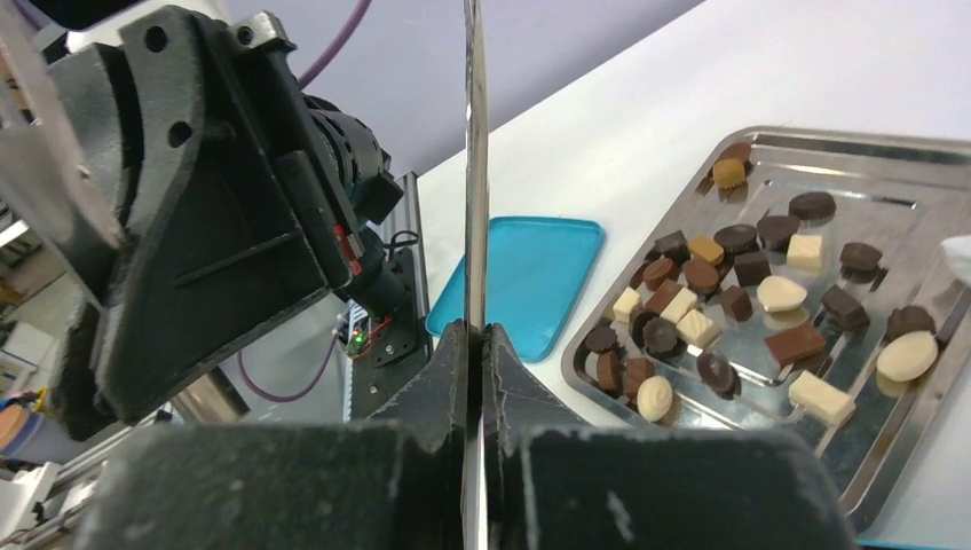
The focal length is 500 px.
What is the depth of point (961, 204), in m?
0.386
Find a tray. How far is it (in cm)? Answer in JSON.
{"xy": [894, 178], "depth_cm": 42.5}
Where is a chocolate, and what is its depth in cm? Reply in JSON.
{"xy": [841, 304], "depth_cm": 36.6}
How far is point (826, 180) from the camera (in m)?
0.458
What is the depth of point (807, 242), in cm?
41.4
